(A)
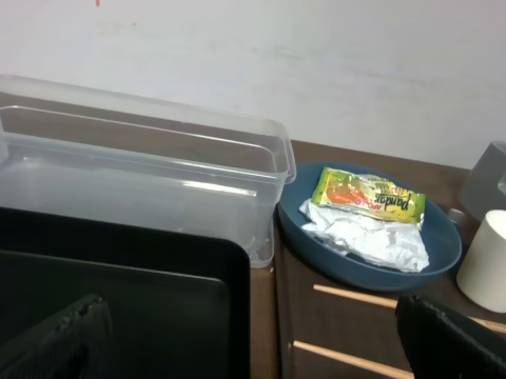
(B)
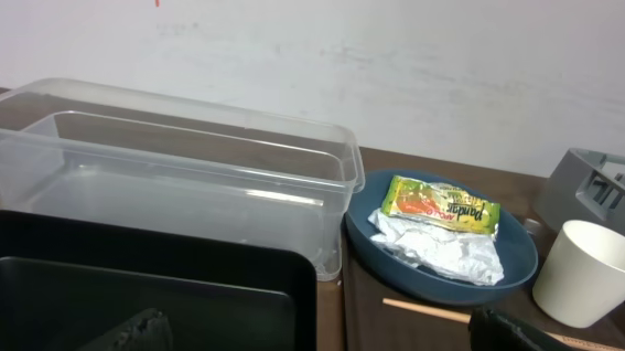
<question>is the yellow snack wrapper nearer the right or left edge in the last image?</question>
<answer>right</answer>
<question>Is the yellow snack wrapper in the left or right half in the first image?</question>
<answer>right</answer>
